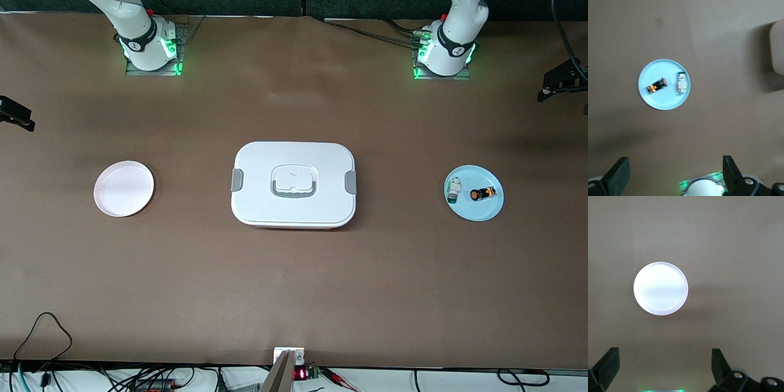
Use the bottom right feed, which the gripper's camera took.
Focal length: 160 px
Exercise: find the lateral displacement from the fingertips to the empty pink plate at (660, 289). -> 1.7 inches to the left
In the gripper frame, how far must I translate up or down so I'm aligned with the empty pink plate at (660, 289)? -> 1.3 inches up
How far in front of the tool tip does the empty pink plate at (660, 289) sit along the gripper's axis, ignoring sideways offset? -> 15.5 inches
